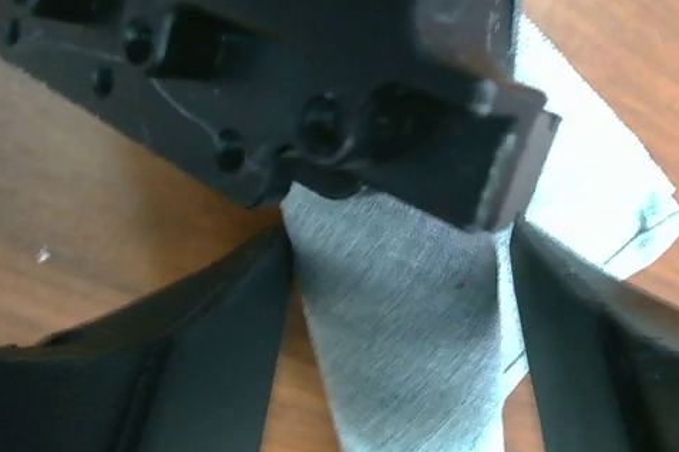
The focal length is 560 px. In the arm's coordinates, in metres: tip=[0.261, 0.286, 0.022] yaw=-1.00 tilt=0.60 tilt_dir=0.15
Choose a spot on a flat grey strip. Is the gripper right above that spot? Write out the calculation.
Flat grey strip: pixel (407, 343)
Where the gripper would land: (399, 233)
Error right in the image ≈ -0.002 m
Error up in the image ≈ -0.024 m
Image right, in the arm's axes = (cos(yaw), sin(yaw)) = (cos(-1.00), sin(-1.00)) = (0.540, -0.841)
Image up, in the arm's axes = (-sin(yaw), cos(yaw)) = (0.841, 0.540)
Move = error right × image right + error up × image up = -0.002 × (0.540, -0.841) + (-0.024) × (0.841, 0.540) = (-0.021, -0.011) m
Goal = tip + move = (0.261, 0.286) + (-0.021, -0.011) = (0.240, 0.275) m
Distance to move = √((-0.021)² + (-0.011)²) = 0.024 m
Lined up (within 0.02 m)? 0.024 ≥ 0.02, so no
